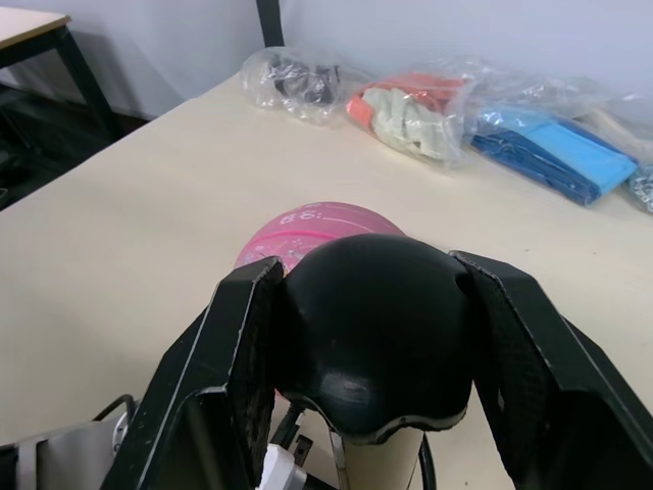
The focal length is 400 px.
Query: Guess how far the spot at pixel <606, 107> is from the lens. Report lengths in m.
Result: I'd say 0.581 m.
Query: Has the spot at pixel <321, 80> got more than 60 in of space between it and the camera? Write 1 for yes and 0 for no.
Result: 0
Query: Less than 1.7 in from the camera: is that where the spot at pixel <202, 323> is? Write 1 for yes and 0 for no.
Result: 0
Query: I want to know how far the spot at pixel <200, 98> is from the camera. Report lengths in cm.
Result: Roughly 85.4 cm.
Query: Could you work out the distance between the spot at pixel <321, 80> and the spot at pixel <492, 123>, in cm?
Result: ~30.7 cm
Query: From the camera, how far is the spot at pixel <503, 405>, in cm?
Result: Roughly 7.1 cm from the viewpoint.
